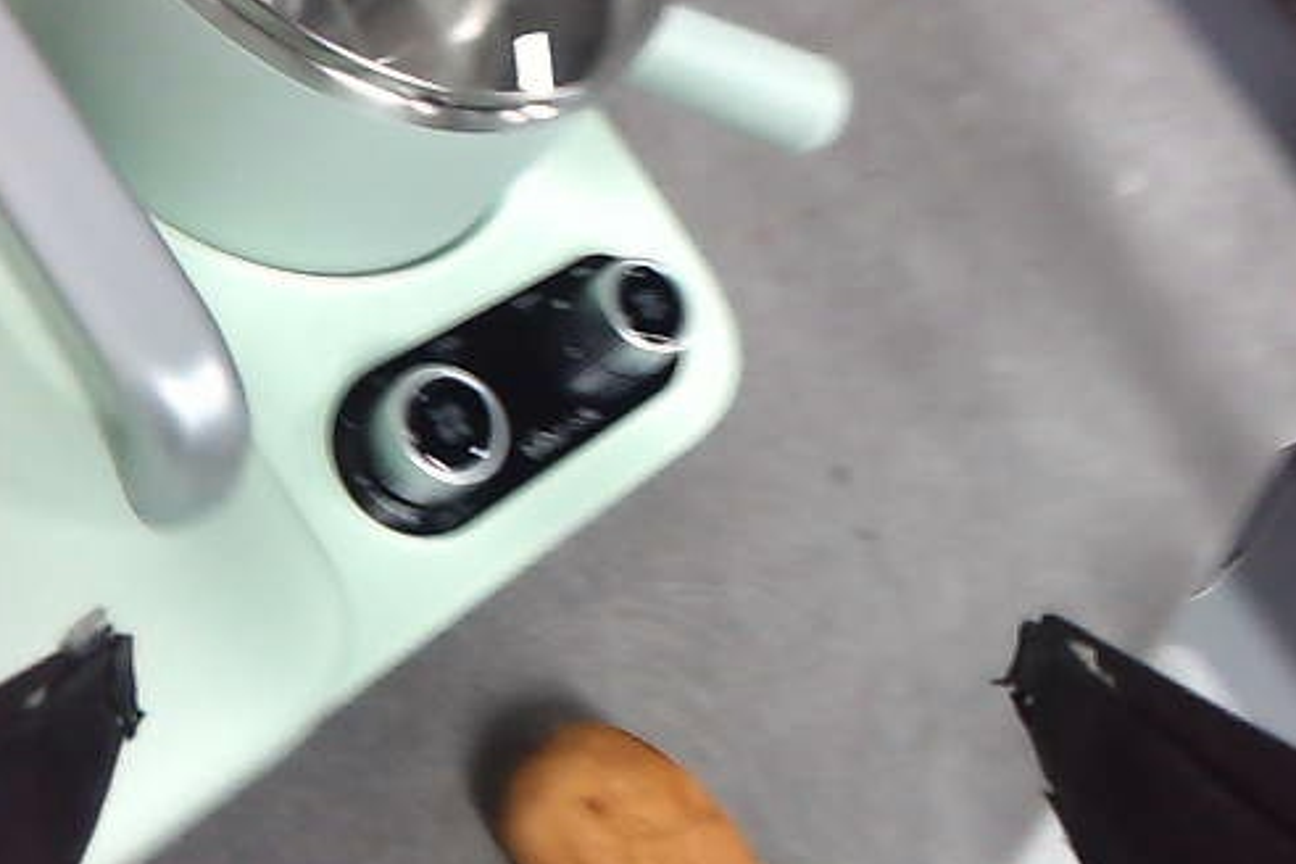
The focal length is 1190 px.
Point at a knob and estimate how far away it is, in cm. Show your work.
Pixel: (438, 422)
Edges: (439, 364), (439, 504)
Span in pixels = 504 - 364 = 140 px
Physical span ~ 3.7 cm
Depth = focal length * physical span / span in pixels = 1190 * 3.7 / 140 = 31.4 cm
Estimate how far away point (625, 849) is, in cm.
32.8
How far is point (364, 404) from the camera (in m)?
0.318
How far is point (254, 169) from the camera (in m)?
0.287
